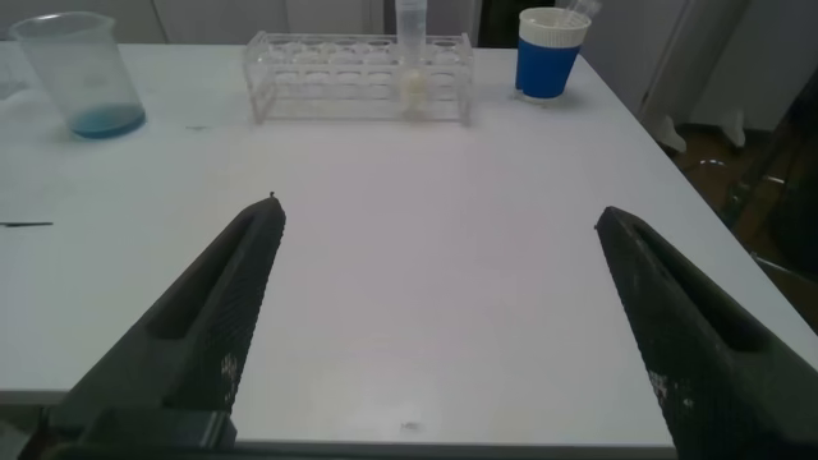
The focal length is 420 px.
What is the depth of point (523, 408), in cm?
22.6
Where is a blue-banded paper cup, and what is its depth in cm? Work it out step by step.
Location: (552, 27)
Opposite edges: (517, 53), (575, 56)
Size in the image = sqrt((575 - 517)**2 + (56 - 53)**2) = 58 px
Physical size ~ 6.3 cm
Depth = focal length * physical size / size in the image = 420 * 6.3 / 58 = 45.6 cm
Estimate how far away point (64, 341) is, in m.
0.25
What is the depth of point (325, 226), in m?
0.33
